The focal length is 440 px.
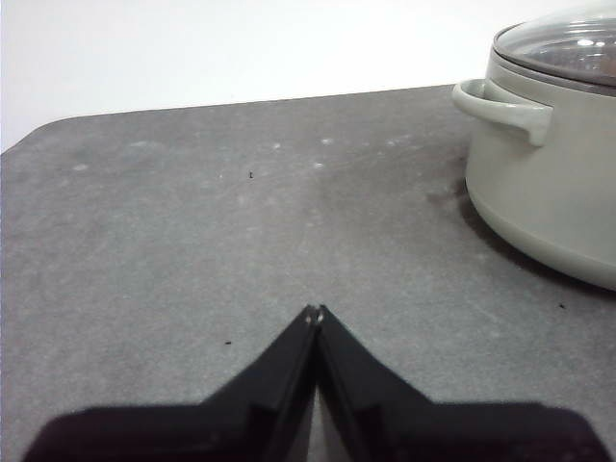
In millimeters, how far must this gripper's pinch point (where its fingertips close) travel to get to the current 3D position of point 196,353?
179

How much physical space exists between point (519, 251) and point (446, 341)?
0.118 m

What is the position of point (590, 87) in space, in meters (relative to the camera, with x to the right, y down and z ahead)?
(0.148, -0.078, 0.237)

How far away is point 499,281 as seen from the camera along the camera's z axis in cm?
31.7

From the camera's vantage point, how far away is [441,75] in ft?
2.394

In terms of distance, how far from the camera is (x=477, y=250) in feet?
1.145

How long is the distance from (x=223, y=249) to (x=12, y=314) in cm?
15.8

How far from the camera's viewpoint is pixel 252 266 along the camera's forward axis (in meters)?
0.350

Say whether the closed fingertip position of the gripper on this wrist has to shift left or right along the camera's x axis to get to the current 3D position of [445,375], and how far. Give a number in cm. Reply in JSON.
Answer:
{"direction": "right", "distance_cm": 7.3}

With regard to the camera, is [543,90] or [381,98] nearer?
[543,90]

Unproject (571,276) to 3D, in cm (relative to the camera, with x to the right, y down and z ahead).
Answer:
(17.3, 3.1, 29.9)

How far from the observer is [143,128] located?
64.1cm

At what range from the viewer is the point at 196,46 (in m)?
0.671

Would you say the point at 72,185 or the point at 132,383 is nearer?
the point at 132,383

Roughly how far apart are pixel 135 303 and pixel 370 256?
0.181m

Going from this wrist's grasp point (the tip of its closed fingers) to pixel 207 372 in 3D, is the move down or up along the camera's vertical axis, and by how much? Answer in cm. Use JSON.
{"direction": "down", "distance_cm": 5.6}

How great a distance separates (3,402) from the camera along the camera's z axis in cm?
25.5

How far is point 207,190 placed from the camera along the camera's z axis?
466 millimetres

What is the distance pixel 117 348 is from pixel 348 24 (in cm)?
58.2

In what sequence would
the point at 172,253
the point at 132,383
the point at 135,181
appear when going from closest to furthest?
the point at 132,383
the point at 172,253
the point at 135,181

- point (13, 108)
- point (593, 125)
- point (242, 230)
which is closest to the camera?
point (593, 125)

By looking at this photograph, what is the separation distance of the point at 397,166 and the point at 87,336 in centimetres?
34.2

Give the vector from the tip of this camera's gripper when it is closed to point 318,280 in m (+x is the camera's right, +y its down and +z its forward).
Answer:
(0.001, 0.007, 0.207)

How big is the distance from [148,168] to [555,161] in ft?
1.400

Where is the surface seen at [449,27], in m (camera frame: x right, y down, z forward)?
(0.210, -0.321, 0.689)

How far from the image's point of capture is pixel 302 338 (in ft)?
0.345

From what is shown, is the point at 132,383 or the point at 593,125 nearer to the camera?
the point at 593,125
